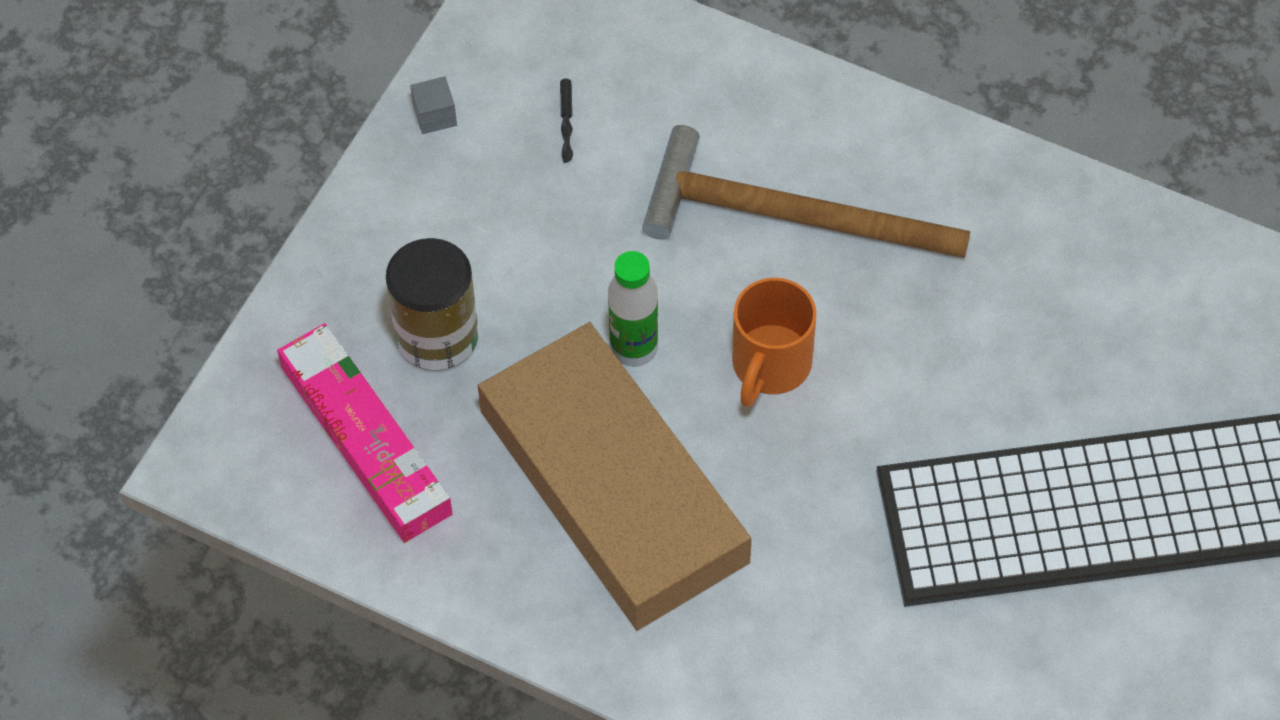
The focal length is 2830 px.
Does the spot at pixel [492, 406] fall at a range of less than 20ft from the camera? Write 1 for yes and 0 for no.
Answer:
1
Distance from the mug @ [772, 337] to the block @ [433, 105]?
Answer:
Close to 1.3ft.
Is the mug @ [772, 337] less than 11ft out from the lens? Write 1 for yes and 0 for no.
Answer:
1
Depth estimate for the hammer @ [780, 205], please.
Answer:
The depth is 8.4ft.
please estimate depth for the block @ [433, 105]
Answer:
Approximately 8.5ft.
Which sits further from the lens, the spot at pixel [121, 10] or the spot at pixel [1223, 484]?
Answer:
The spot at pixel [121, 10] is the more distant one.
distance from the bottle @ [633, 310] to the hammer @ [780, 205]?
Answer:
Best guess: 0.7ft.
